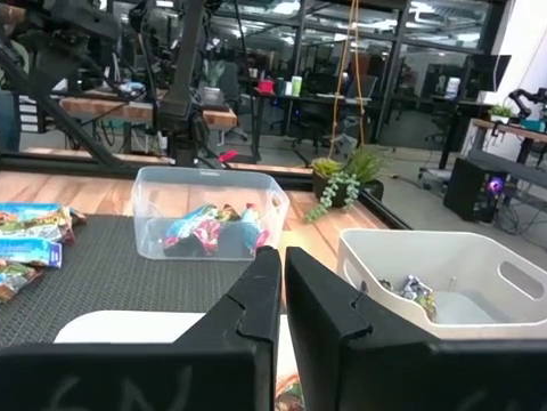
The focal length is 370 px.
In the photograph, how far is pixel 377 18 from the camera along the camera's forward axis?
13.600 feet

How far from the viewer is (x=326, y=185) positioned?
704mm

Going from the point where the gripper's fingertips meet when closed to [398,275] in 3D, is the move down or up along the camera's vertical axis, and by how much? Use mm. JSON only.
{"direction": "down", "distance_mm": 66}

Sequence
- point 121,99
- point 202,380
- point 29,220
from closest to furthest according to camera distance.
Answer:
point 202,380 → point 29,220 → point 121,99

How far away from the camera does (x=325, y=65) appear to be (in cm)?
418.3

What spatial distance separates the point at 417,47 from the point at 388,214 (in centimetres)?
425.4

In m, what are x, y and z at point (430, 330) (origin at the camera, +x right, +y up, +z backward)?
(0.127, -0.101, -0.306)

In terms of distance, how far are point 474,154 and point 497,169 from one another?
32.1cm

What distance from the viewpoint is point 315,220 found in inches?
25.49

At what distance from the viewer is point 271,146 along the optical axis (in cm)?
438.2

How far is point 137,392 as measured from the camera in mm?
35

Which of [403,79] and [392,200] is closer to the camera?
[392,200]

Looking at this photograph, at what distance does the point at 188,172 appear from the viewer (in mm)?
552

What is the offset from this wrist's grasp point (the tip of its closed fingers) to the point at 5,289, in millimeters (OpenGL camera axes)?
(-253, -60, -219)

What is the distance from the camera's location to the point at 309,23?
4.047m

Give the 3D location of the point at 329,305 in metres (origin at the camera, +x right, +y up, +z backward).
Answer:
(0.010, -0.019, -0.070)

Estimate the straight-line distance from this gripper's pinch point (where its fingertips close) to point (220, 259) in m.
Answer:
0.373

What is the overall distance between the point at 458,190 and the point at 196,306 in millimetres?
3456

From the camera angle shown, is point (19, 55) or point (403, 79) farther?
point (403, 79)

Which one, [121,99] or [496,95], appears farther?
[496,95]

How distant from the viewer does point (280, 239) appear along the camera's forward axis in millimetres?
560

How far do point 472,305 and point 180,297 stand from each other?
34.1 cm

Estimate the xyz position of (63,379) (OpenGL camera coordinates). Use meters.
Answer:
(-0.020, -0.017, -0.034)

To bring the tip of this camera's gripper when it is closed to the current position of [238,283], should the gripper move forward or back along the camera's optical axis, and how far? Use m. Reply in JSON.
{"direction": "back", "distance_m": 0.030}

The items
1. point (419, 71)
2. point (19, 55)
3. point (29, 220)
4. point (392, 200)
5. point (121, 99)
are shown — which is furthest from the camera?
point (419, 71)

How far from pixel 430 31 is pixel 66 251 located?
4.737 metres

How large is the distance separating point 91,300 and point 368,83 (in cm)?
443.0
